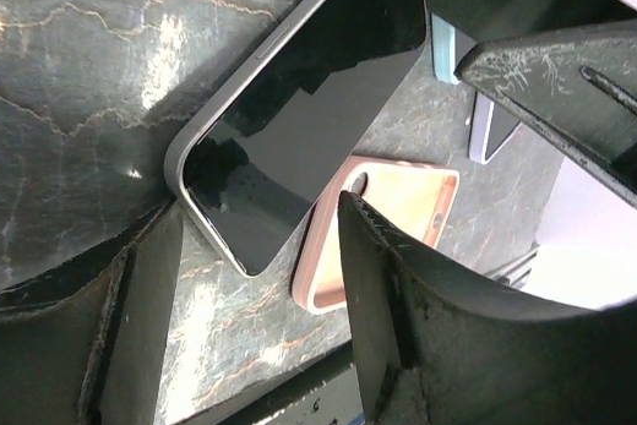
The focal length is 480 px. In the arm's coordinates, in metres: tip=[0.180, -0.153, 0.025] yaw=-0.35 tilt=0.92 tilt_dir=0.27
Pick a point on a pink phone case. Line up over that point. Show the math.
Pink phone case: pixel (413, 194)
Spot straight below the gripper: (232, 194)
Offset right in the picture ~ 0.156 m
Offset up in the picture ~ -0.066 m
Picture right, in the arm's axes = (cos(yaw), sin(yaw)) = (cos(-0.35), sin(-0.35)) = (0.939, -0.343)
Picture up, in the arm's axes = (-sin(yaw), cos(yaw)) = (0.343, 0.939)
Move = offset right * picture right + offset up * picture up = 0.156 * (0.939, -0.343) + (-0.066) * (0.343, 0.939) = (0.124, -0.115) m
New position = tip + move = (0.180, -0.153) + (0.124, -0.115) = (0.304, -0.268) m
Length of the move = sqrt(0.124**2 + (-0.115)**2) = 0.169 m
Lined up before the move (within 0.02 m)? 0.169 >= 0.02, so no
